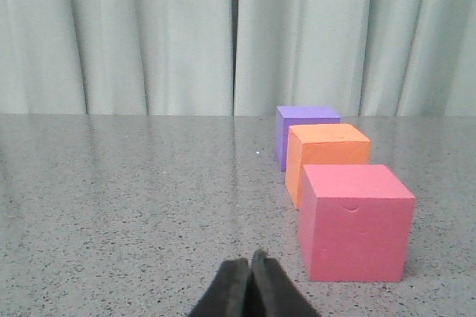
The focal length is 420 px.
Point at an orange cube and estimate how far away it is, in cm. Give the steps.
Location: (314, 143)
Endpoints: (286, 172), (354, 127)
Size in the image = √((354 - 286)² + (172 - 127)²) = 82 px
True size ≈ 7.4 cm
Distance from the camera = focal length · true size / size in the image = 420 · 7.4 / 82 = 37.9 cm
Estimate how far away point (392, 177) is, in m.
0.283
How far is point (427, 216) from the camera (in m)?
0.364
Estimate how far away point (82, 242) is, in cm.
31.9
